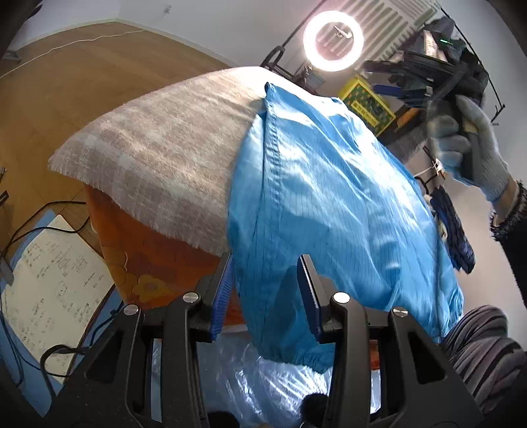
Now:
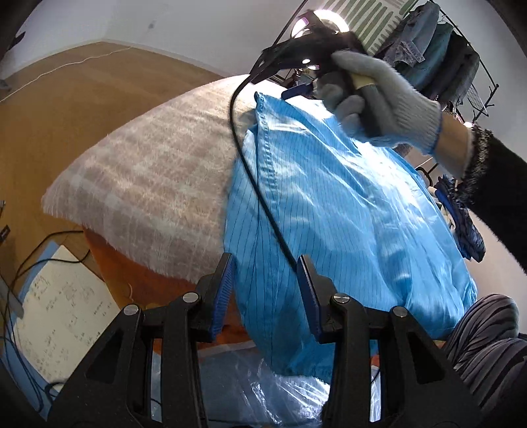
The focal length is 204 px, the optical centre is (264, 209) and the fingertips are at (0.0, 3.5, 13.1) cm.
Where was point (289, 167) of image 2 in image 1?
[293, 151]
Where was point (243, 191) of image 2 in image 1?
[249, 165]
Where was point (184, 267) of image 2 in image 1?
[188, 228]
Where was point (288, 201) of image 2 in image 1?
[290, 179]
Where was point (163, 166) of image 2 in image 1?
[176, 136]
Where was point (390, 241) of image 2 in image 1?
[382, 232]
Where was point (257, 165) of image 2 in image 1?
[264, 145]
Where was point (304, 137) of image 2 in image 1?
[308, 128]
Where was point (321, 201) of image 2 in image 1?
[320, 186]
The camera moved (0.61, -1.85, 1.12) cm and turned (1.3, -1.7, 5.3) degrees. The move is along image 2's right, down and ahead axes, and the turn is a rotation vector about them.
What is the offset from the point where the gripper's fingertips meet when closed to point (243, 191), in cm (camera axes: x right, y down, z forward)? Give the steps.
Match in image 1: (249, 165)
Lens distortion: small
Without the rotation = (249, 165) rotated by (-1.3, 1.7, -5.3) degrees = (251, 171)
Parallax in y = 171 - 191 = -20 px
Pixels from centre = 171 - 209 = -38 px
Depth = (focal length · move down - pixels from centre · move ahead) / parallax = (204 · (-1.85) - (-38) · 1.12) / (-20) = (-377.4 - (-42.56)) / (-20) = -334.84 / (-20) = 16.7 cm
Right of the camera = (x - centre x) · depth / focal length = (243 - 264) · 16.7 / 204 = -1.7 cm
Down from the camera = (y - centre y) · depth / focal length = (191 - 209) · 16.7 / 204 = -1.5 cm
Offset = (right, down, depth) - fingertips = (-1.7, -1.5, 16.7) - (0.0, 3.5, 13.1) = (-1.7, -5.0, 3.6) cm
Would closing now pinch that exact spot? no
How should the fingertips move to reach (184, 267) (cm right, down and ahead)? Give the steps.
Match in image 1: (188, 228)
Lens distortion: too large to triangulate
Depth ≈ 12.9 cm
Right of the camera ≈ -5.5 cm
Down from the camera ≈ 4.0 cm
Offset = (right, down, depth) - fingertips = (-5.5, 4.0, 12.9) - (0.0, 3.5, 13.1) = (-5.5, 0.5, -0.2) cm
Would closing now pinch that exact spot? no
